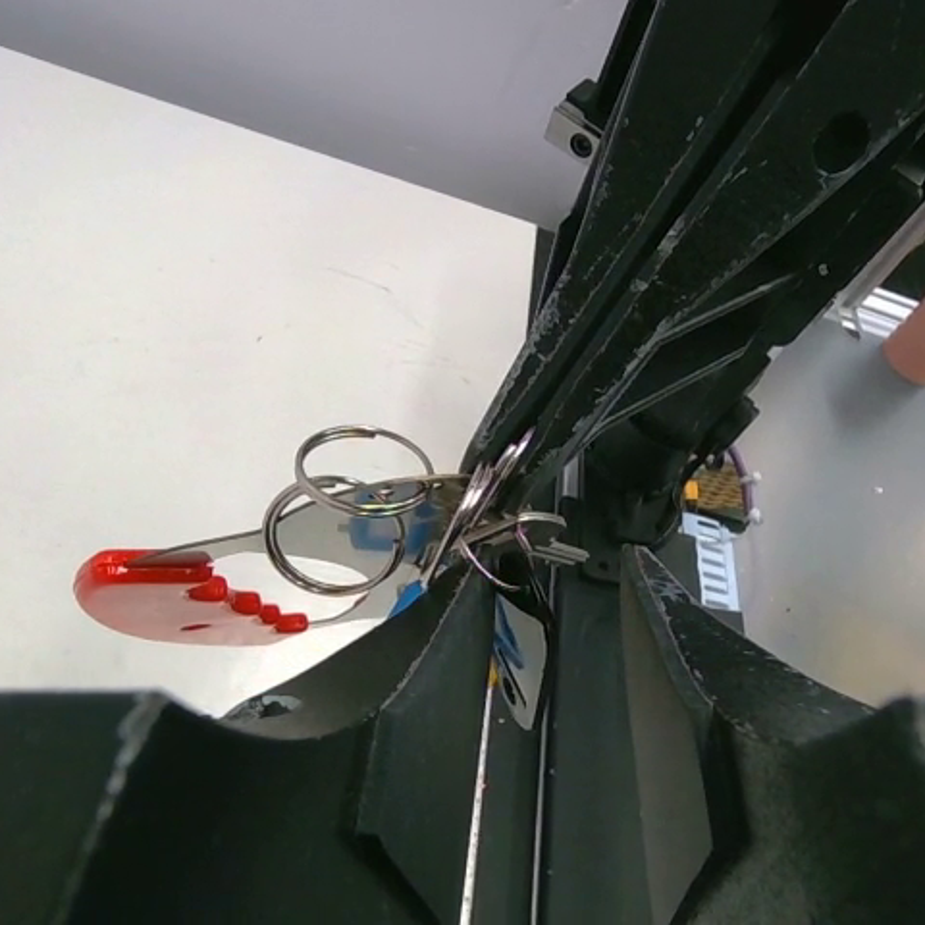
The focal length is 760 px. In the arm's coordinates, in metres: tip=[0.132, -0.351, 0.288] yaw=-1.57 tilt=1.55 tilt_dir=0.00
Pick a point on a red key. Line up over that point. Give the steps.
Red key: at (157, 584)
Spot straight below the gripper: (357, 847)
Error right in the picture ≈ -0.073 m
Error up in the picture ≈ -0.007 m, ignoring height (the point only appears above the landing spot because of the viewpoint)
Picture right, in the arm's axes = (cos(yaw), sin(yaw)) = (cos(-1.57), sin(-1.57)) = (0.001, -1.000)
Picture up, in the arm's axes = (-sin(yaw), cos(yaw)) = (1.000, 0.001)
Move = error right × picture right + error up × picture up = -0.073 × (0.001, -1.000) + (-0.007) × (1.000, 0.001) = (-0.007, 0.073) m
Target = tip + move = (0.132, -0.351) + (-0.007, 0.073) = (0.125, -0.278) m
Distance to move = √((-0.007)² + 0.073²) = 0.073 m
Lined up already (within 0.02 m)? 0.073 ≥ 0.02, so no
